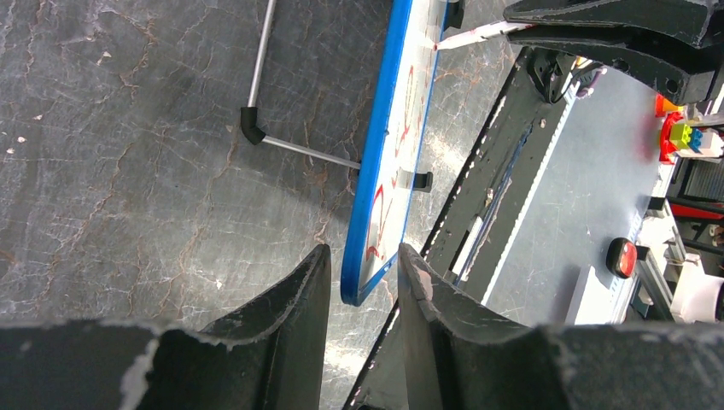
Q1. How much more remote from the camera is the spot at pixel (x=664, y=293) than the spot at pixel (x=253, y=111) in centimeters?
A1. It's 54.7 cm farther away.

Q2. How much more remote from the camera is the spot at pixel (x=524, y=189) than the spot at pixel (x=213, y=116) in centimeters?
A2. It's 22.3 cm farther away.

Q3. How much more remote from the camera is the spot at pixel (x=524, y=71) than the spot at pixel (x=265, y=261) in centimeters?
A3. It's 16.5 cm farther away.

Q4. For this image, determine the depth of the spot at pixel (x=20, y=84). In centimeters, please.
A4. That's 18.2 cm.

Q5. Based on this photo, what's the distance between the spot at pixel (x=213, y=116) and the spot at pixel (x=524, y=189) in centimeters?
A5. Somewhere around 37.3 cm.

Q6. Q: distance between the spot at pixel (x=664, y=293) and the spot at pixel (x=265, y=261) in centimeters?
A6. approx 90.0 cm

